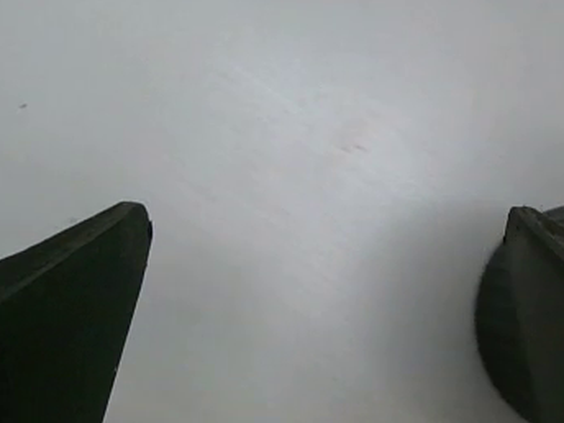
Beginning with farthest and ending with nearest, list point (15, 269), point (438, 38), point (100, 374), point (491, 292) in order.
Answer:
point (438, 38) → point (491, 292) → point (100, 374) → point (15, 269)

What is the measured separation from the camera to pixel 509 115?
52.2 centimetres

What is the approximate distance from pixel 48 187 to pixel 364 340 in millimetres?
258

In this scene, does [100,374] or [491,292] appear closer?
[100,374]

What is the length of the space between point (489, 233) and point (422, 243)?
2.30 inches

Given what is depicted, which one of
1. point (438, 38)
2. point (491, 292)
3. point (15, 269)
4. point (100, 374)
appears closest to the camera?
point (15, 269)

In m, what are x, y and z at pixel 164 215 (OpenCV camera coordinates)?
(-0.085, 0.002, 0.486)

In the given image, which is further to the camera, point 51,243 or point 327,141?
point 327,141

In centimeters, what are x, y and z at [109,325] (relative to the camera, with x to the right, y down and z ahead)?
(-3.4, 2.2, 13.6)

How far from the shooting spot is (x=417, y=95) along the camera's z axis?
20.21 inches

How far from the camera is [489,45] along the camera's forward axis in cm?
52.3

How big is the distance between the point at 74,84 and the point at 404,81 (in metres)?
0.254

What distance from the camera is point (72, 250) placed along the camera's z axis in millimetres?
118

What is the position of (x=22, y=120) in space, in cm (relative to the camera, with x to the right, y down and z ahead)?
(-18.5, -6.6, 47.7)

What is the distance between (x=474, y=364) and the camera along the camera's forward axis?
50.8cm

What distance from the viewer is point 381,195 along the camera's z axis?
0.505 meters

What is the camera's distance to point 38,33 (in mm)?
481

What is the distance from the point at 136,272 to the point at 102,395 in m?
0.027

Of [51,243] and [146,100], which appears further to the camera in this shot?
[146,100]

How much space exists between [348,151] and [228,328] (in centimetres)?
16.1

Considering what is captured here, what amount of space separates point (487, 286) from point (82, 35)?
0.363m

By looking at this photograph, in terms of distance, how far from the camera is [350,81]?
1.664 ft

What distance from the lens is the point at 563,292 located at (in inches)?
4.22
